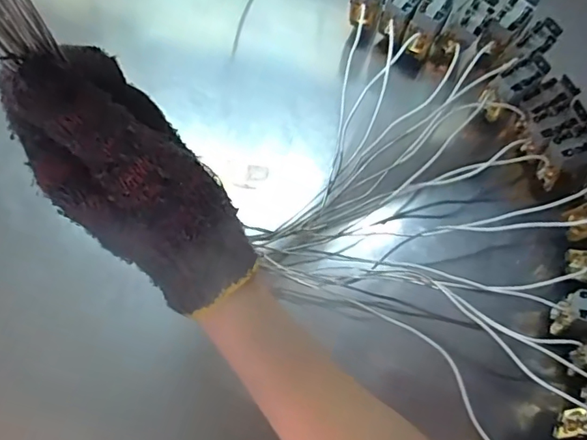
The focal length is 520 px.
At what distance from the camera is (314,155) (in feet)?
3.772

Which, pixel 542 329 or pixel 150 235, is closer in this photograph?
pixel 150 235

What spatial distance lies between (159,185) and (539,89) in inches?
13.39

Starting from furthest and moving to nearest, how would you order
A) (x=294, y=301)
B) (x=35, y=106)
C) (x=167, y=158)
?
1. (x=294, y=301)
2. (x=167, y=158)
3. (x=35, y=106)

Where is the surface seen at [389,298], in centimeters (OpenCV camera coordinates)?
(7.8, 6.5, 42.0)

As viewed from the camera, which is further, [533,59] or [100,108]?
[533,59]

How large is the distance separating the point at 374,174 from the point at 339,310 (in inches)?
4.70

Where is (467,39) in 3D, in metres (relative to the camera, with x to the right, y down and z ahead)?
(0.146, -0.151, 0.454)

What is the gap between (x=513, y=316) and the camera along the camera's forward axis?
43.6cm

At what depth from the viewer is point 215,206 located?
0.234m

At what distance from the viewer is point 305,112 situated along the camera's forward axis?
1.120 metres

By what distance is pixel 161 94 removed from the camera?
1.031m

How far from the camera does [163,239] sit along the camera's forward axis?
230mm

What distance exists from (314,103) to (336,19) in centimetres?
17.3

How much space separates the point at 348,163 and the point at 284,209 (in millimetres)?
688

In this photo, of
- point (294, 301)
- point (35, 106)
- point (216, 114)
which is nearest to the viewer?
point (35, 106)

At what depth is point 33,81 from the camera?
0.633 ft

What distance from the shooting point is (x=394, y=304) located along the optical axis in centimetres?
41.9

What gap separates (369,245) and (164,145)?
25.3cm

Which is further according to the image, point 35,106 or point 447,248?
point 447,248

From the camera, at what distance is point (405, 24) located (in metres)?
0.462

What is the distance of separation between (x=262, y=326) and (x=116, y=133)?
0.120m

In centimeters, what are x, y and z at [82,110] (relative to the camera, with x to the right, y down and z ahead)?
(-8.2, -4.2, 20.1)
